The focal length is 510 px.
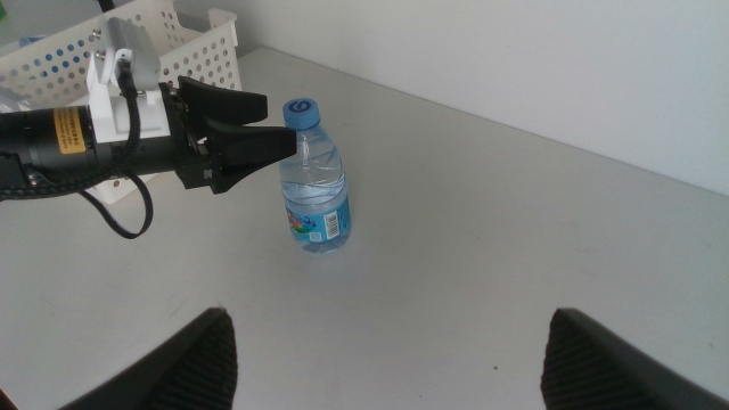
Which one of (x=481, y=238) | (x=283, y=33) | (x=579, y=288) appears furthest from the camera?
(x=283, y=33)

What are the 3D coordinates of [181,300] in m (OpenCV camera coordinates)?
(-0.171, 0.090, 0.502)

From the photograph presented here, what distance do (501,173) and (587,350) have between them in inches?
21.59

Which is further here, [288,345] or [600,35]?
[600,35]

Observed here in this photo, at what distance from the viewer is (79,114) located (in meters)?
0.342

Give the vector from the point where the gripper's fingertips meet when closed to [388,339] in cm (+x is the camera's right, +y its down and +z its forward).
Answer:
(2.0, 8.5, 33.5)

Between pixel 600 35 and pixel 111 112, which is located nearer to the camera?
pixel 111 112

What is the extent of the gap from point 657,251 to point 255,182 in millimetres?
450

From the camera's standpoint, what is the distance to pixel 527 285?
49.1 cm

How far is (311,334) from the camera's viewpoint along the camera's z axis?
46.3 centimetres

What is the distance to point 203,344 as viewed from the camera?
9.9 centimetres

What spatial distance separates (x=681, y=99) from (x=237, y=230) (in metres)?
0.507

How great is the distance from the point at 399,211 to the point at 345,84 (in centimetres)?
32.1

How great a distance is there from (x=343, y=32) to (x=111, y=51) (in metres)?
0.524

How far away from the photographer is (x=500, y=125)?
70.7 cm

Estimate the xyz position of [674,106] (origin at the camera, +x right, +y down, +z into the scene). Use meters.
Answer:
(0.350, -0.112, 0.570)

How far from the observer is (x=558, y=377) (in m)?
0.110

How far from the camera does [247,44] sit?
0.954 metres

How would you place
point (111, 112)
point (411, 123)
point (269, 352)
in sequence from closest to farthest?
point (111, 112), point (269, 352), point (411, 123)

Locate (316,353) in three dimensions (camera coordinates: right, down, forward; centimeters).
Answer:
(-3.6, 12.7, 44.7)

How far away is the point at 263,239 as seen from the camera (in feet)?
1.842

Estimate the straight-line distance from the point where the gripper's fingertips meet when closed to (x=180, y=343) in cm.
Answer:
4.7

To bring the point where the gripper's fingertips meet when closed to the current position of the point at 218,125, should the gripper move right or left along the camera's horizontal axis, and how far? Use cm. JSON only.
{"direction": "left", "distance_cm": 10.5}

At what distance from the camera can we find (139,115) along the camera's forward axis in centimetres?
34.5

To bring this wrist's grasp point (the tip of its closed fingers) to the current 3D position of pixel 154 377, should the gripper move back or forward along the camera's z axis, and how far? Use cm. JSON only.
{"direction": "back", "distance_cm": 3.4}

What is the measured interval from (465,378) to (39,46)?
62.8 centimetres

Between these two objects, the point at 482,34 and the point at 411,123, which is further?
the point at 411,123
